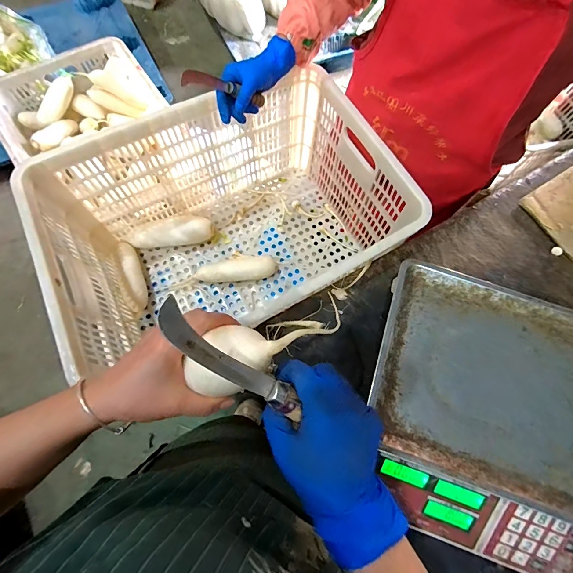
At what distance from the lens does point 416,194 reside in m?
0.54

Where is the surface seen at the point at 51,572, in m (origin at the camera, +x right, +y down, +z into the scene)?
(-0.129, 0.156, 0.194)

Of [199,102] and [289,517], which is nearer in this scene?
[289,517]

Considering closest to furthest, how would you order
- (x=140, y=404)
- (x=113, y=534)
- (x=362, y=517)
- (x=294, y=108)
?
(x=113, y=534)
(x=362, y=517)
(x=140, y=404)
(x=294, y=108)

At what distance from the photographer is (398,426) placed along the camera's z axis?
0.39 m

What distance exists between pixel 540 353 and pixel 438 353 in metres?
0.14

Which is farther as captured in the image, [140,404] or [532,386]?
[532,386]

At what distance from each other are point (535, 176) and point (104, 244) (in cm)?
93.2

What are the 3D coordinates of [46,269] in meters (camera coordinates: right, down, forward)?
(-0.350, -0.027, 0.488)

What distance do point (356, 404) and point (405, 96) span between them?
0.47 m

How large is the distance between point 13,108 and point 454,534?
146.3 cm

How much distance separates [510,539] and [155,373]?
1.501ft

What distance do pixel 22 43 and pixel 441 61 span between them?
1.94 meters

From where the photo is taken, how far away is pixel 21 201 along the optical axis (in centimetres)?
51.5

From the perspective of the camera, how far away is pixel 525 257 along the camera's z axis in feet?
1.85

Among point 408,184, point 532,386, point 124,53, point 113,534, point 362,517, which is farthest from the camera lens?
point 124,53

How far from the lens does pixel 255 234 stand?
84.0 cm

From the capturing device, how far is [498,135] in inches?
18.63

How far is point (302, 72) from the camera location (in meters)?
0.64

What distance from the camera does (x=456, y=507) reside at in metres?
0.41

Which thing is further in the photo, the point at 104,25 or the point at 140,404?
the point at 104,25

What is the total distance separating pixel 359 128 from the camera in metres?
0.60

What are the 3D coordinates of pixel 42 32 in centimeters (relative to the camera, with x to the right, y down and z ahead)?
(-116.0, -121.7, 152.3)
